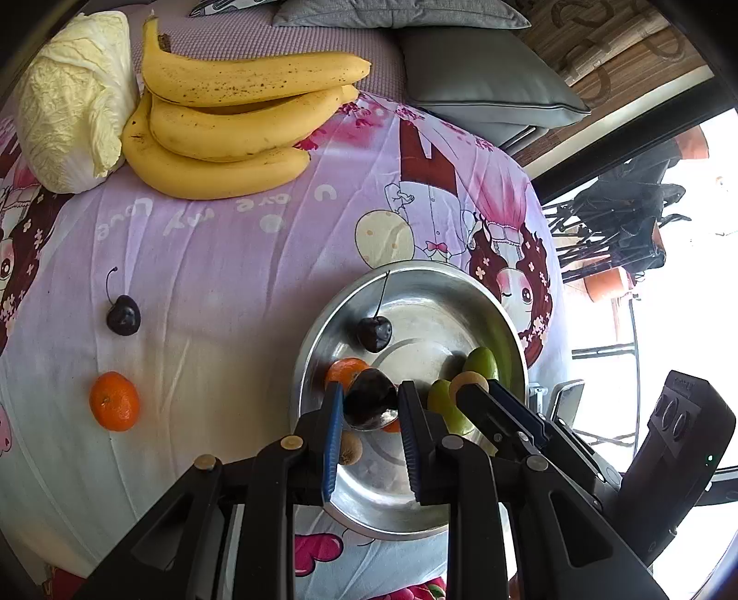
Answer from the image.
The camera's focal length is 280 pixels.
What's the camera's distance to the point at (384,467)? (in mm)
215 mm

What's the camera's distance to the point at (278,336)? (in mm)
199 mm

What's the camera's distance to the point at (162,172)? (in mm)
154 mm

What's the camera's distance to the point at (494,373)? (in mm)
238 mm

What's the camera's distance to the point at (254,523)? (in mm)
47 mm

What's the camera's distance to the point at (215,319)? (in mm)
182 mm

